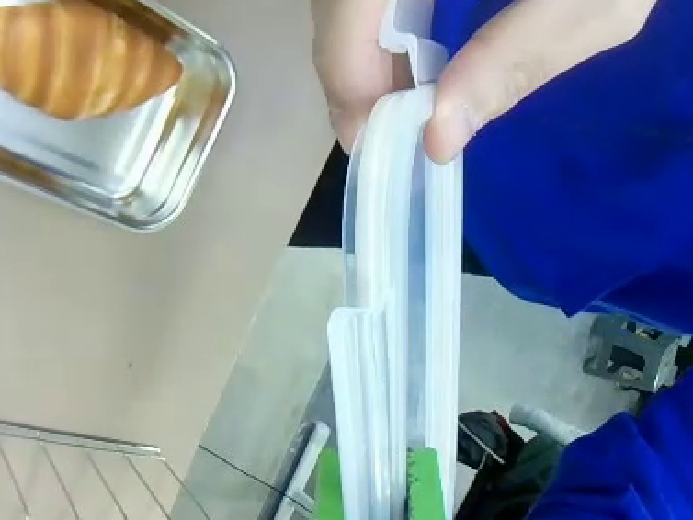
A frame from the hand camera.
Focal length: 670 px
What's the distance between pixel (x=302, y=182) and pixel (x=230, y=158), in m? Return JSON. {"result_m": 0.073}
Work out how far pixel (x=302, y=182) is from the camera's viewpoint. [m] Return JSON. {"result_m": 0.540}
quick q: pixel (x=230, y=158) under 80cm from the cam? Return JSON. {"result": true}
